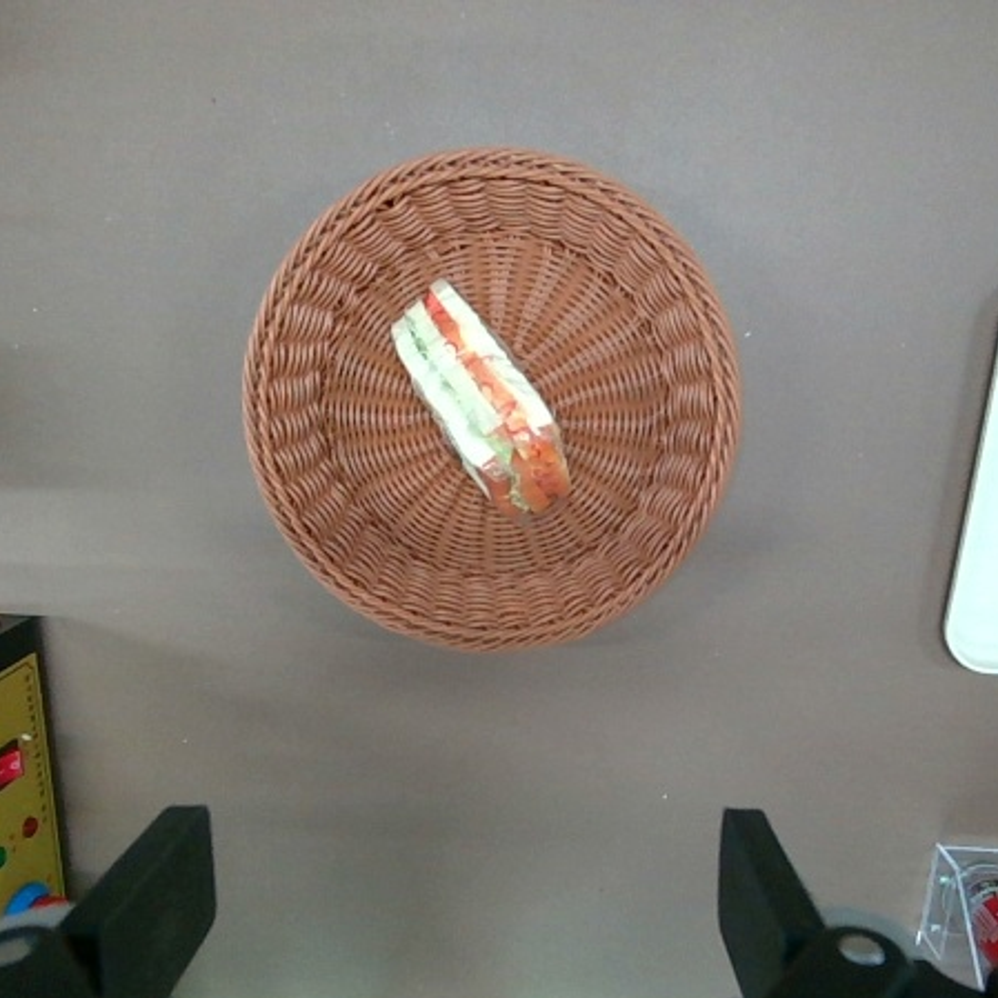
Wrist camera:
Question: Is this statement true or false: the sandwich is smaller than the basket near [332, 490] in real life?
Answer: true

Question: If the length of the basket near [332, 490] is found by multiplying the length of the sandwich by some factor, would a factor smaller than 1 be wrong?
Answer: yes

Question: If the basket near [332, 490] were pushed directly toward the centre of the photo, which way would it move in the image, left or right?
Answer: right

